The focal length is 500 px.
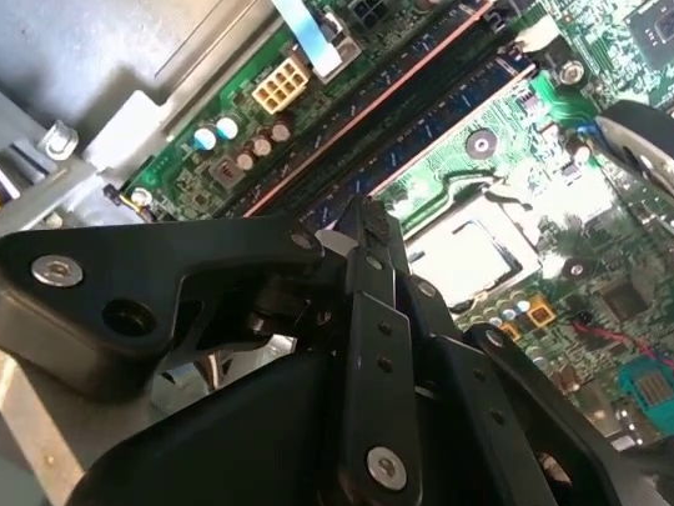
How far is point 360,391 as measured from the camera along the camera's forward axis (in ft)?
0.237

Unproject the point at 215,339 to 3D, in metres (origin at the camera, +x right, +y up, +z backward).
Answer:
(-0.025, -0.018, -0.103)

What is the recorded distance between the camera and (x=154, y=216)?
21.2 centimetres

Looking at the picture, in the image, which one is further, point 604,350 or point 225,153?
point 604,350

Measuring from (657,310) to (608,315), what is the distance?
0.022m

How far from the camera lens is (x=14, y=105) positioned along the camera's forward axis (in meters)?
0.194

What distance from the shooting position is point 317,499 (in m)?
0.062

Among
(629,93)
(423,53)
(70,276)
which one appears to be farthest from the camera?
(629,93)

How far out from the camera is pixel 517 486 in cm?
6.7

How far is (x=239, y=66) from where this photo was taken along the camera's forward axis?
18.6cm

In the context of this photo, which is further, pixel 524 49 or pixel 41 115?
pixel 41 115

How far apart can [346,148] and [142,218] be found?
3.59 inches

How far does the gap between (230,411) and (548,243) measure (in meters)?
0.178

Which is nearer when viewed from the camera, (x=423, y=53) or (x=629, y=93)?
(x=423, y=53)

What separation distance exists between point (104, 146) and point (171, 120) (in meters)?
0.030

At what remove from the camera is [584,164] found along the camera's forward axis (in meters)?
0.189

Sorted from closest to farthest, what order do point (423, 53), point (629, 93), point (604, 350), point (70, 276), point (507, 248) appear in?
point (70, 276), point (423, 53), point (629, 93), point (507, 248), point (604, 350)

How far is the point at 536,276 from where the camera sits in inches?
8.53

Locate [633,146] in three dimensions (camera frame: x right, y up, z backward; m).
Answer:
(0.085, 0.031, -0.138)

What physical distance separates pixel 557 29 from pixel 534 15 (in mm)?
15

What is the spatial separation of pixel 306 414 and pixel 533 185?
0.156m

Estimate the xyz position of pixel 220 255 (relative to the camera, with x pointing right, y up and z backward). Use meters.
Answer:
(-0.021, 0.000, -0.092)

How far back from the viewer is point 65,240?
7.6 cm
